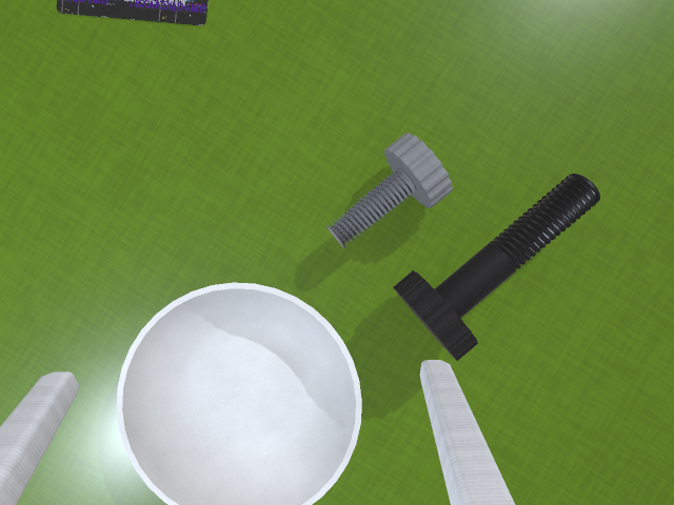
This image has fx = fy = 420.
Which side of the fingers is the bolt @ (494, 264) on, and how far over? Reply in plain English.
For the fingers to line up with the bolt @ (494, 264), the hand should shift 9.9 cm right.

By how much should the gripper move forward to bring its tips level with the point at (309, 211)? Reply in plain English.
The approach-axis offset between the TCP and the point at (309, 211) is 15.0 cm.

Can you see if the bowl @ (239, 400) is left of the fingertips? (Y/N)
Y

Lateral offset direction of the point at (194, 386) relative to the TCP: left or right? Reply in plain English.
The side of the gripper that the point at (194, 386) is on is the left.

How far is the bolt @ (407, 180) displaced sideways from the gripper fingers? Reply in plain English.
Measured sideways from the fingers, the position of the bolt @ (407, 180) is 5.9 cm right.

